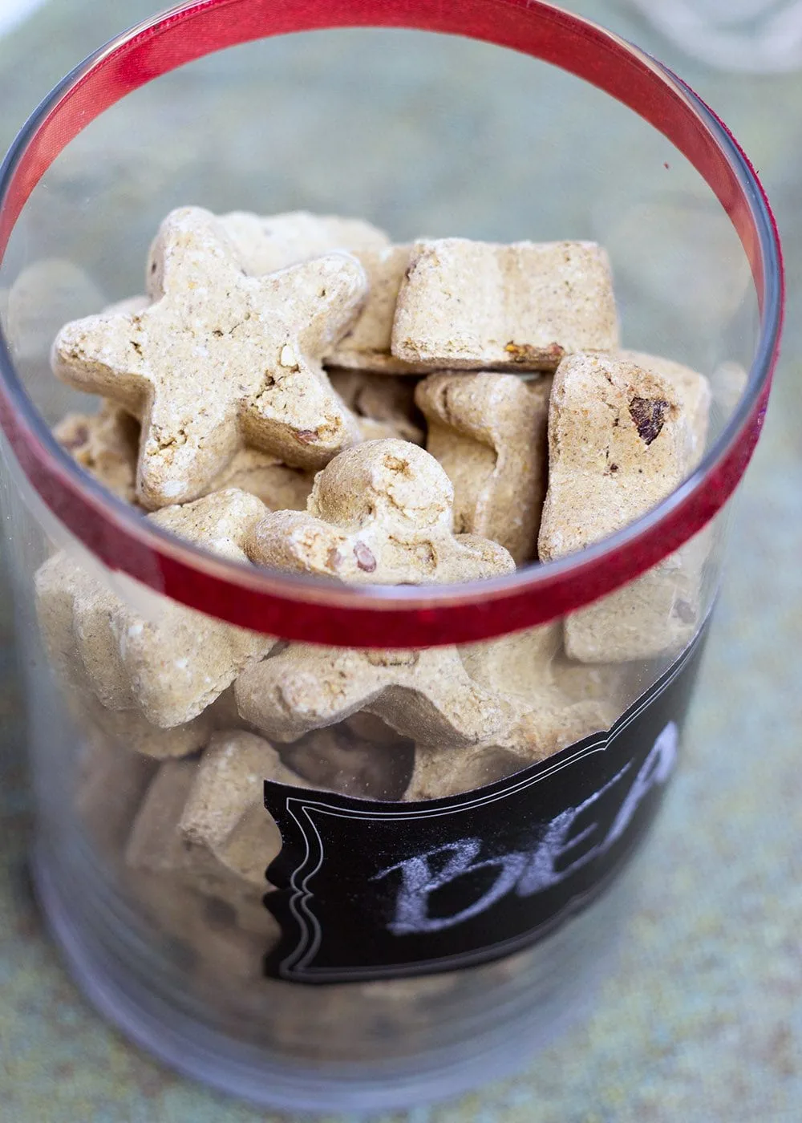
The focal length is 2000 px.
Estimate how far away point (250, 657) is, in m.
0.281
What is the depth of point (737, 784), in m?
0.404
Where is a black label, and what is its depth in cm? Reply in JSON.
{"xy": [467, 853], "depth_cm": 30.0}
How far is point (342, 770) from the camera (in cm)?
29.6
